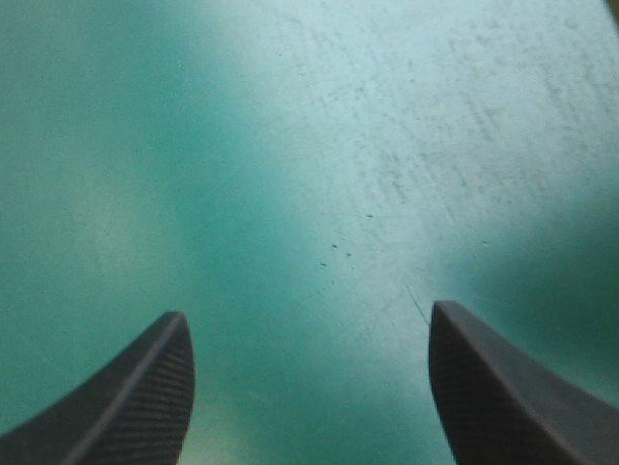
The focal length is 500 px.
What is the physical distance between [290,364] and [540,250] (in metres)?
0.160

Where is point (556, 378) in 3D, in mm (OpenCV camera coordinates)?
(40, 24, 85)

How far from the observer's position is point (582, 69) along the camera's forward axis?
33.3 centimetres

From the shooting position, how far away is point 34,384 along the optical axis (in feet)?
1.049

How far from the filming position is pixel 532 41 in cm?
34.6

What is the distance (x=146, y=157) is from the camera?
1.191 feet

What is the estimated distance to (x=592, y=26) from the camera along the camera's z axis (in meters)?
0.342

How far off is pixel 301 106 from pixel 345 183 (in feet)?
0.230

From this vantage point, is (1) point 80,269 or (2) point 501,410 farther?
(1) point 80,269

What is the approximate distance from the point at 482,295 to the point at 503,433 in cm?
22.4

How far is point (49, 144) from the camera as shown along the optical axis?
0.380 meters

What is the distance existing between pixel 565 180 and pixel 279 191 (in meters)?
0.177

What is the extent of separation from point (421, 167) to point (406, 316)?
3.82 inches

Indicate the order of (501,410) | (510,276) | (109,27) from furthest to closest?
(109,27) → (510,276) → (501,410)

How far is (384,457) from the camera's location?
0.276 meters

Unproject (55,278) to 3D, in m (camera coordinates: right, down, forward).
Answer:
(-0.170, 0.030, 0.342)

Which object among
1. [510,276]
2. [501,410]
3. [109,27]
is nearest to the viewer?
[501,410]

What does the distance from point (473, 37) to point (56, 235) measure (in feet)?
1.056

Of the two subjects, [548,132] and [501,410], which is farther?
[548,132]

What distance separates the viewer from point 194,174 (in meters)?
0.352

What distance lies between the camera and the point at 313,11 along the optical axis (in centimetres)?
38.4

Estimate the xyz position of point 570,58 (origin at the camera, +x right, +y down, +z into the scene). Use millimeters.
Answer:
(173, -115, 337)
